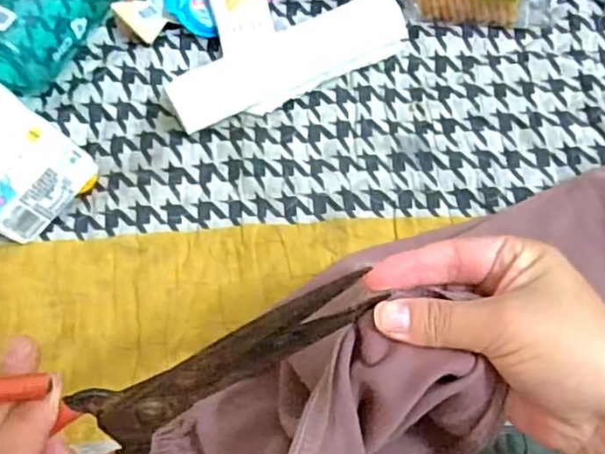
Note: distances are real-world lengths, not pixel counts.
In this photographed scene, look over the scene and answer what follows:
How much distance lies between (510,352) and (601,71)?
32.6 cm

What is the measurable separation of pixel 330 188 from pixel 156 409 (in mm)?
234

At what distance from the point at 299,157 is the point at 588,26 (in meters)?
0.258

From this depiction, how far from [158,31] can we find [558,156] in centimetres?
33.0

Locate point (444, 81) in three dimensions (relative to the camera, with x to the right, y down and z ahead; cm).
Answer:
(11.5, -11.6, 49.6)

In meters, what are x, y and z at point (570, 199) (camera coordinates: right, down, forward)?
(0.179, -0.018, 0.404)

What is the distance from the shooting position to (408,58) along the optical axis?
51.5 cm

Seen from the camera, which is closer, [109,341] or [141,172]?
[109,341]

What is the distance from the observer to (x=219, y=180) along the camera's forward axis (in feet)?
1.552

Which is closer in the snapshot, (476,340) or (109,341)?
(476,340)

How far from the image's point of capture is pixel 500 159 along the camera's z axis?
45.2cm

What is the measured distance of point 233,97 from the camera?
50.7 cm

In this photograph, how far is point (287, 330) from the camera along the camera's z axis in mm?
259

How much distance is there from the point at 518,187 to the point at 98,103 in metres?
0.326

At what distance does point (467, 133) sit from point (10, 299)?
1.099 ft

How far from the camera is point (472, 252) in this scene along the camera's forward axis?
0.874ft

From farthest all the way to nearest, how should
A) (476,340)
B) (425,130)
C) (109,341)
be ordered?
(425,130), (109,341), (476,340)

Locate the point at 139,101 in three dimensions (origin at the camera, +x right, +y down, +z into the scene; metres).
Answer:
(-0.125, -0.099, 0.514)

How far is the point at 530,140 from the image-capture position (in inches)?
17.91

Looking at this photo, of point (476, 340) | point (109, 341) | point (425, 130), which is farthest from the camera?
point (425, 130)

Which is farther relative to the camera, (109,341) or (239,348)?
(109,341)

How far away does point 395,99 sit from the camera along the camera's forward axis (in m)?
0.498

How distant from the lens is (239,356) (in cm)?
26.1
